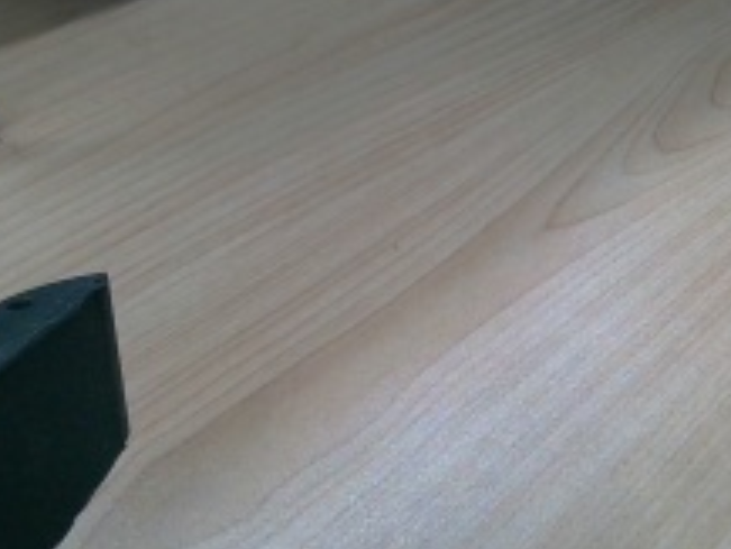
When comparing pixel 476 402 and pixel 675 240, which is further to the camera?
pixel 675 240

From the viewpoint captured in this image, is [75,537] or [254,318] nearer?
[75,537]

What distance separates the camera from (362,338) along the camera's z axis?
0.13 m

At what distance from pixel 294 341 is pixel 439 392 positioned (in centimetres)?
2.8

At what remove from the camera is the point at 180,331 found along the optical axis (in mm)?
135

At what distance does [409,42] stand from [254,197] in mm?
78

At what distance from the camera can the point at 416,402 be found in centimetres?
12.0

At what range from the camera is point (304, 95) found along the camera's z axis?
192 mm

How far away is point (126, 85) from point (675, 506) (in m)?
0.17

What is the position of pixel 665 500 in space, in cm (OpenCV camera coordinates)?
(4.3, 3.3, 10.4)

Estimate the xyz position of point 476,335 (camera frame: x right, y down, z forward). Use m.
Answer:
(0.020, 0.011, 0.129)

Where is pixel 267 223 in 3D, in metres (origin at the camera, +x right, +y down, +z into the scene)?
(-0.020, -0.011, 0.155)

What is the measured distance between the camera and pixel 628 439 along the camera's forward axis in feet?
0.37

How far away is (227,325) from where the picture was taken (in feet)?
0.44

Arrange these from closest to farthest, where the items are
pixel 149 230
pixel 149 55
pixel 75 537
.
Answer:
pixel 75 537 < pixel 149 230 < pixel 149 55

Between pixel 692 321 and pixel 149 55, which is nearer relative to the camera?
pixel 692 321

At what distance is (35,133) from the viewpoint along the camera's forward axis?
0.616 ft

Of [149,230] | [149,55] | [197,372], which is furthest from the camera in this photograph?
[149,55]

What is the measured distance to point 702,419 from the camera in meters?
0.11

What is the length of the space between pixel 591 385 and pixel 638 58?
0.371ft

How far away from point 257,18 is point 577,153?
11.5 centimetres

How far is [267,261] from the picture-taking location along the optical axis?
14.7 centimetres

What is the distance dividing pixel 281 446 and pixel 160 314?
1.54 inches
